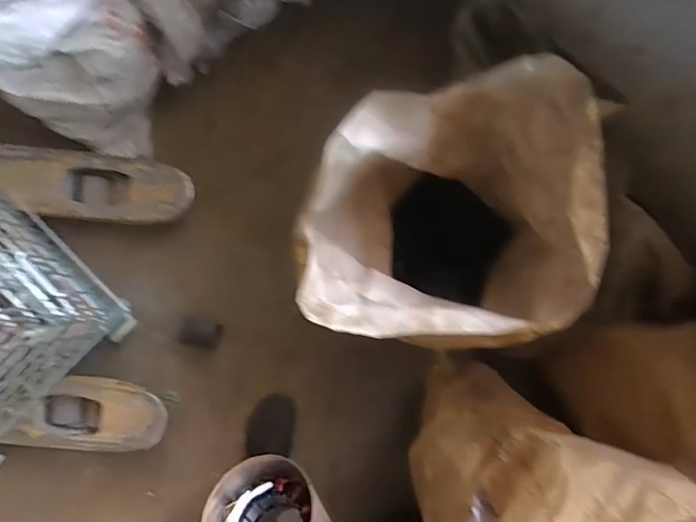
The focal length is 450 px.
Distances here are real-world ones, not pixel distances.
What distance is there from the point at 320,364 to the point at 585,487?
0.707 meters

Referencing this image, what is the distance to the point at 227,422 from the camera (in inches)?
44.72

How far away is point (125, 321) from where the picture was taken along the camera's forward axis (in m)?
1.094

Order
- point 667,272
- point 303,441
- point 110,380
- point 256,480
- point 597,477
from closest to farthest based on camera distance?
point 256,480 → point 597,477 → point 667,272 → point 110,380 → point 303,441

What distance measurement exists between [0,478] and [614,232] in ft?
4.988

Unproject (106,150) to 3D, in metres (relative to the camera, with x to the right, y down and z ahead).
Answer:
(-0.595, -0.273, 1.100)

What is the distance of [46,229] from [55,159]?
167 millimetres

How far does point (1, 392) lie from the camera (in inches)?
32.85

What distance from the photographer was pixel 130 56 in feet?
2.958

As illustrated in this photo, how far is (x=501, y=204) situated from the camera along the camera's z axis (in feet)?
2.979

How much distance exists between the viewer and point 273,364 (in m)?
1.177

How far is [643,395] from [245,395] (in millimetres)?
872

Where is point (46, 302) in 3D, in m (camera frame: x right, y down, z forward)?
(-0.500, 0.068, 0.739)

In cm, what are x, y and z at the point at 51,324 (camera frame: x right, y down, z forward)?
(-51.1, 11.0, 76.9)

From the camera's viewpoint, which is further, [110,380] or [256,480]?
[110,380]

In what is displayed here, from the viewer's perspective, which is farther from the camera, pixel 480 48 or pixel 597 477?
pixel 480 48

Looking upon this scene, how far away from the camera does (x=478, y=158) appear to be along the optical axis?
28.75 inches

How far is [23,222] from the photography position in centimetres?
97.1

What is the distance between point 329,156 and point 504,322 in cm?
27.8

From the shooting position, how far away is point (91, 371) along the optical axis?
1.080 meters

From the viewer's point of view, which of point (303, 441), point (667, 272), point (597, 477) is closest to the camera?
point (597, 477)

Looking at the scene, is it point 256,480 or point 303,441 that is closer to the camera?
point 256,480

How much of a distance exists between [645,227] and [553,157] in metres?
0.329
